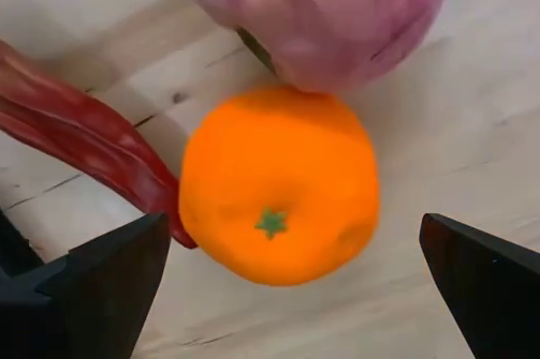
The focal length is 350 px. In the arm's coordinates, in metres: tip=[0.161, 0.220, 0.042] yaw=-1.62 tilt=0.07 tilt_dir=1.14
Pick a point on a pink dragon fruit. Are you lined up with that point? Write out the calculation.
Pink dragon fruit: pixel (330, 26)
Spot straight below the gripper: (302, 205)
Offset right in the image: about 0.006 m
Offset up in the image: about 0.060 m
Image right, in the arm's axes = (cos(yaw), sin(yaw)) = (cos(-1.62), sin(-1.62)) = (-0.049, -0.999)
Image up, in the arm's axes = (-sin(yaw), cos(yaw)) = (0.999, -0.049)
Move = offset right * image right + offset up * image up = 0.006 * (-0.049, -0.999) + 0.060 * (0.999, -0.049) = (0.060, -0.009) m
Target = tip + move = (0.161, 0.220) + (0.060, -0.009) = (0.221, 0.211) m
Length of the move = sqrt(0.060^2 + (-0.009)^2) = 0.061 m
Lined up (within 0.02 m)? 0.061 >= 0.02, so no
